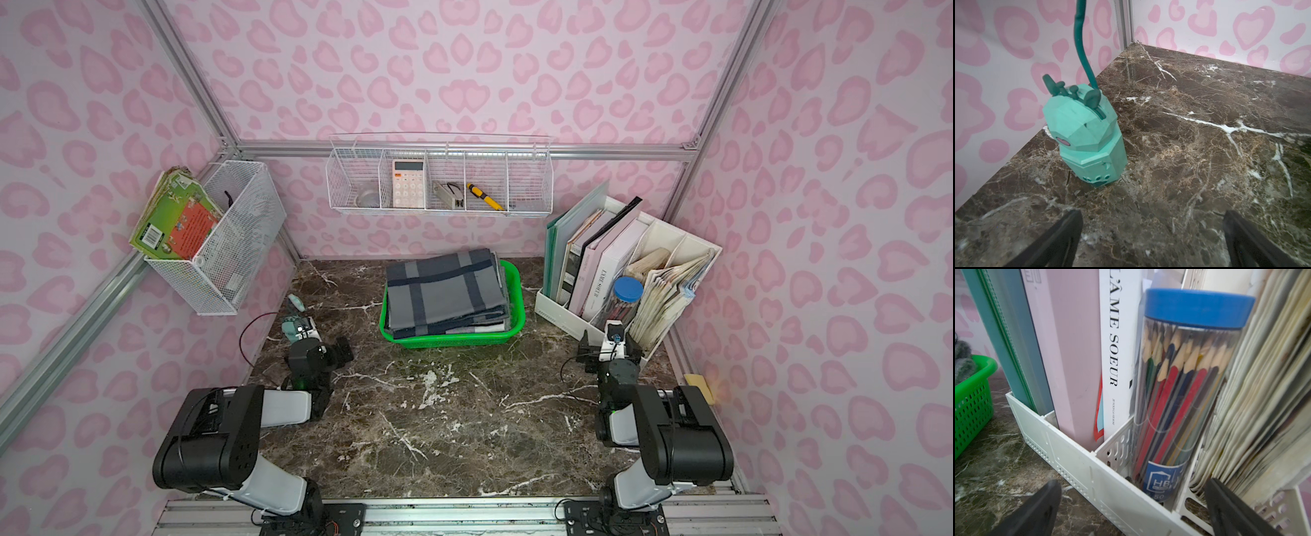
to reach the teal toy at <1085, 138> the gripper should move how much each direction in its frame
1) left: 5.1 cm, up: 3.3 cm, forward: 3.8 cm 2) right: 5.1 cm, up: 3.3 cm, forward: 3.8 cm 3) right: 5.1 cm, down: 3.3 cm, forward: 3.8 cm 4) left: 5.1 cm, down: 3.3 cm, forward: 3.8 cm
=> 1) left: 5.1 cm, up: 3.3 cm, forward: 3.8 cm
